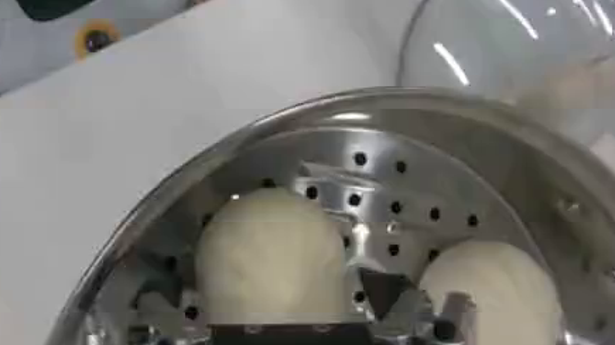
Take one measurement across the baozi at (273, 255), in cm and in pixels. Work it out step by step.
Actual size ≈ 6.6 cm
Edge pixels: (197, 255), (344, 255)
Apparent size = 344 - 197 = 147 px
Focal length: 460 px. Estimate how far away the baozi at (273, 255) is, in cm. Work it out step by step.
Depth = focal length · actual size / apparent size = 460 · 6.6 / 147 = 20.7 cm
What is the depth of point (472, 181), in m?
0.262
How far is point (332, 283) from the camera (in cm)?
19.6
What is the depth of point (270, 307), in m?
0.186
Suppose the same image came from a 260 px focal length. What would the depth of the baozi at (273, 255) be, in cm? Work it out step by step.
Depth = focal length · actual size / apparent size = 260 · 6.6 / 147 = 11.7 cm
